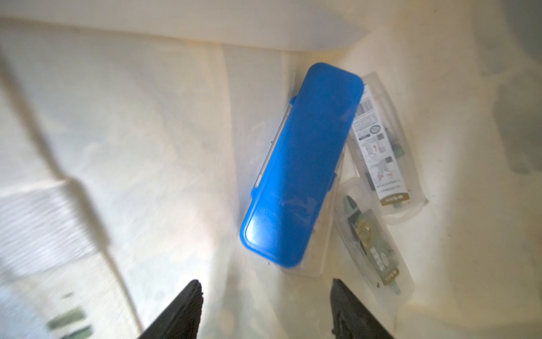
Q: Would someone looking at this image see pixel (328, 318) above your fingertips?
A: no
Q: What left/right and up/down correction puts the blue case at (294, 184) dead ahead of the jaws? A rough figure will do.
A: right: 2 cm; up: 2 cm
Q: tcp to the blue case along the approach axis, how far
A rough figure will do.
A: around 6 cm
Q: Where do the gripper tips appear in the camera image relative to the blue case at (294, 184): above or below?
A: below
